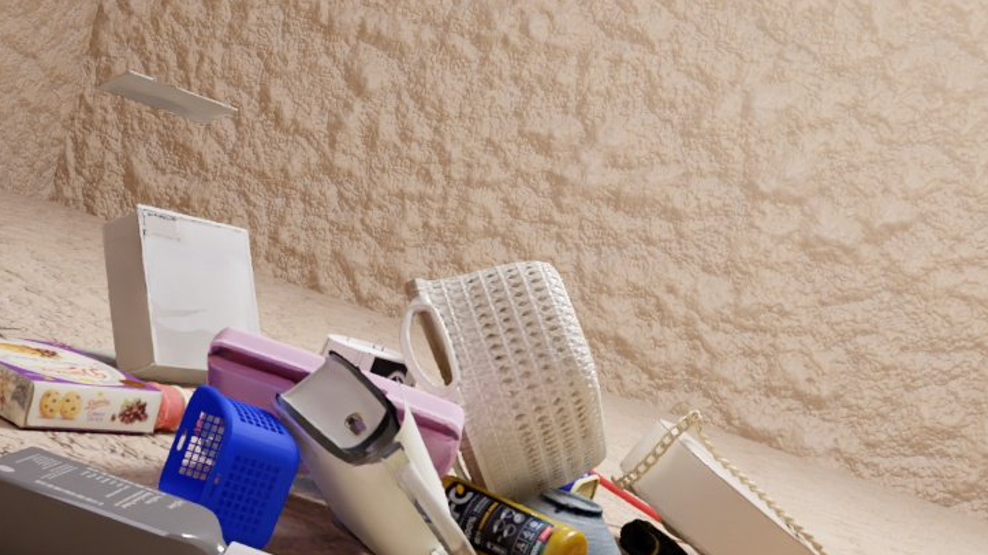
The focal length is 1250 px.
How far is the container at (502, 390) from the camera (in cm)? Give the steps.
Opposite edges: (464, 273), (551, 488)
True size: about 20.4 cm
Size in pixels = sqrt((551 - 464)^2 + (488 - 273)^2) = 232 px
Distance = focal length * true size / size in pixels = 1250 * 20.4 / 232 = 109.9 cm
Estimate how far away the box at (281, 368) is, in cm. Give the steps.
Opposite edges: (209, 350), (460, 443)
True size: about 20.8 cm
Size in pixels = sqrt((460 - 209)^2 + (443 - 350)^2) = 268 px
Distance = focal length * true size / size in pixels = 1250 * 20.8 / 268 = 97.0 cm
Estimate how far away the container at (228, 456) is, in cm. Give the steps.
Opposite edges: (273, 415), (223, 537)
True size: about 8.8 cm
Size in pixels = sqrt((273 - 223)^2 + (537 - 415)^2) = 132 px
Distance = focal length * true size / size in pixels = 1250 * 8.8 / 132 = 83.3 cm
